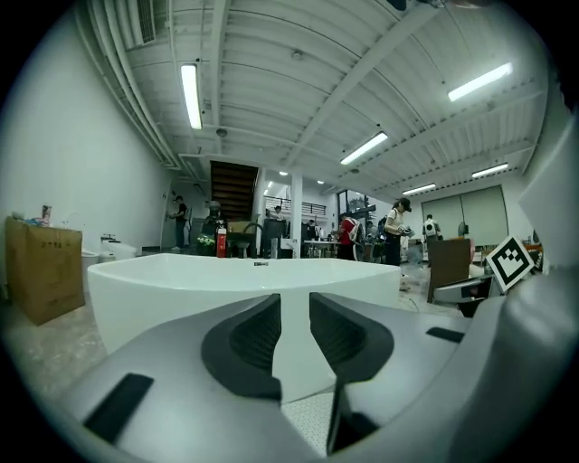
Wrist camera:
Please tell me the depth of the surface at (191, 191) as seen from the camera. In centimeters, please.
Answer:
369.7 centimeters.
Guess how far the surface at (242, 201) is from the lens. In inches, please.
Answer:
167.1 inches.
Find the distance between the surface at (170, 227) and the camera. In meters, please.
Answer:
3.359 meters.
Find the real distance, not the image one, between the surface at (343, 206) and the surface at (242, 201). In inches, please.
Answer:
148.5 inches.
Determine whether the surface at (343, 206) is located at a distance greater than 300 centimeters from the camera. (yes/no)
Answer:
Yes.
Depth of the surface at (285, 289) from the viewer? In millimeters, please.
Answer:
389 millimeters.
